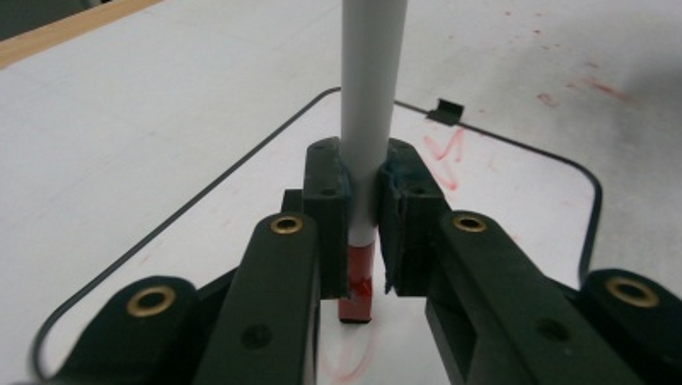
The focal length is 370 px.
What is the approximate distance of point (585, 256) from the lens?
15.2 centimetres

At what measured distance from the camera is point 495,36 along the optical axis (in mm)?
297

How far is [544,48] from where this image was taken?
0.931 feet

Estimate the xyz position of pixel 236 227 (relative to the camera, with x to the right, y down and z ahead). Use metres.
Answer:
(-0.046, 0.015, 0.160)

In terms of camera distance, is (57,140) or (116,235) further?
(57,140)

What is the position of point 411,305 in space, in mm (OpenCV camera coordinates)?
(26, 42, 136)

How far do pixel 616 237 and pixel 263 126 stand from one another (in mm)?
184

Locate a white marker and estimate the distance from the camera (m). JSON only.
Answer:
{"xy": [369, 99], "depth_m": 0.079}

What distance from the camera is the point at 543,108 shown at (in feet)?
0.76

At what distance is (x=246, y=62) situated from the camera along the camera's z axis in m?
0.27

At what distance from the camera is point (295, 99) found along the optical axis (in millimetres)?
235

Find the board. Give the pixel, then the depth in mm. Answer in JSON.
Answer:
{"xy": [505, 203], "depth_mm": 171}

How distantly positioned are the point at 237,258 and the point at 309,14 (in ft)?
0.85

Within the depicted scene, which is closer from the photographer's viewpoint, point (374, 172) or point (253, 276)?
point (253, 276)

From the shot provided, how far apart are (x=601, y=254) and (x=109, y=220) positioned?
0.709 feet

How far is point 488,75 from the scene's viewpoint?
0.838 ft

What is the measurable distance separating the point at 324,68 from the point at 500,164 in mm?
138

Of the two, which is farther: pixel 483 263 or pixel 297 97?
pixel 297 97

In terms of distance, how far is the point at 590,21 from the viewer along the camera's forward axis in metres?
0.32
